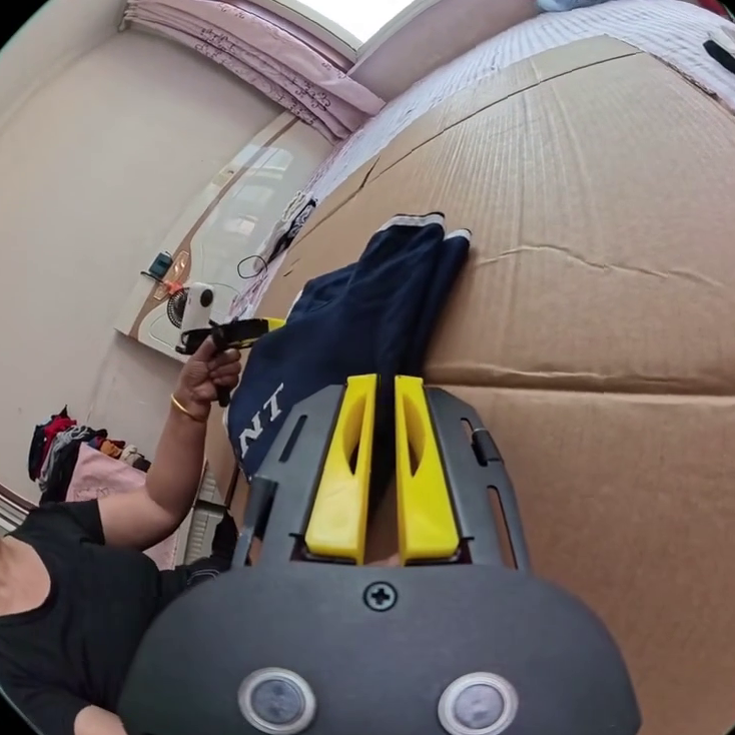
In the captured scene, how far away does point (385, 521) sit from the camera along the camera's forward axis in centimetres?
15.7

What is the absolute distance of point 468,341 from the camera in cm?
16.7

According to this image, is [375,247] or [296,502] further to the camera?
[375,247]

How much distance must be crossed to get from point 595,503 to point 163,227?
5.958 feet

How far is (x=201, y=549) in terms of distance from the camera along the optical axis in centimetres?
81.1

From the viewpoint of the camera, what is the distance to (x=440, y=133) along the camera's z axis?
1.229 feet

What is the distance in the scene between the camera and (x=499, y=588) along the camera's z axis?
0.132 ft

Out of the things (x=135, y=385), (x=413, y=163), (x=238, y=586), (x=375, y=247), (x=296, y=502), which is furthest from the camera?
(x=135, y=385)

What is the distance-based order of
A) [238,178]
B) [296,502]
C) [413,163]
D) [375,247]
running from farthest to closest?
[238,178] → [413,163] → [375,247] → [296,502]

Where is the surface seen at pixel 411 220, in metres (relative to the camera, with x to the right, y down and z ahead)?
(0.032, -0.111, 0.195)

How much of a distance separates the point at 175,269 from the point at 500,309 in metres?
1.531

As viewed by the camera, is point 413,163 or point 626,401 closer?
point 626,401

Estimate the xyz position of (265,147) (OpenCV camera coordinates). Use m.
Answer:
(-0.686, -1.461, 1.475)

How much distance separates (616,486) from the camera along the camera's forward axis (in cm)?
7.7

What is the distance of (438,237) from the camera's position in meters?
0.186

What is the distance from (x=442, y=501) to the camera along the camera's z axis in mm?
67

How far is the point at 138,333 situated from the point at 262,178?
1156mm

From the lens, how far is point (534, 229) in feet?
0.520

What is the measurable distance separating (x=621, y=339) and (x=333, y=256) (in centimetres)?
43.9

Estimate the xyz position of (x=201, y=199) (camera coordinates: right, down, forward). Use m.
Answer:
(-0.946, -0.956, 1.279)

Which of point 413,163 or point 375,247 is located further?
point 413,163

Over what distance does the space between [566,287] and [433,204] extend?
207 mm
